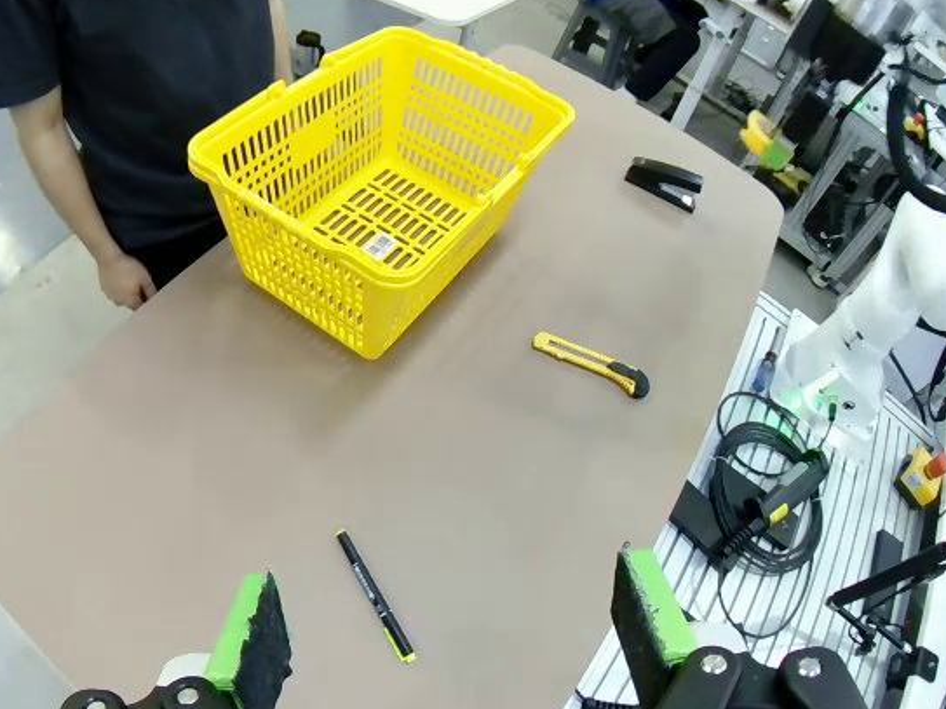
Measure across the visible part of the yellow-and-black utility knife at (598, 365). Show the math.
True span: about 14.3 cm
Edge pixels: (537, 334), (648, 390)
Span in pixels = sqrt((648 - 537)^2 + (390 - 334)^2) = 124 px
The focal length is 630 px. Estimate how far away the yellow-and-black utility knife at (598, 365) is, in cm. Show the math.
Depth = focal length * true span / span in pixels = 630 * 14.3 / 124 = 72.7 cm
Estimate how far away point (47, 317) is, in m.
1.647
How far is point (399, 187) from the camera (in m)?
0.799
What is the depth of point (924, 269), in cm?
61.1
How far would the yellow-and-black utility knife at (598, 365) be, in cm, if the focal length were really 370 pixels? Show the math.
Depth = focal length * true span / span in pixels = 370 * 14.3 / 124 = 42.7 cm
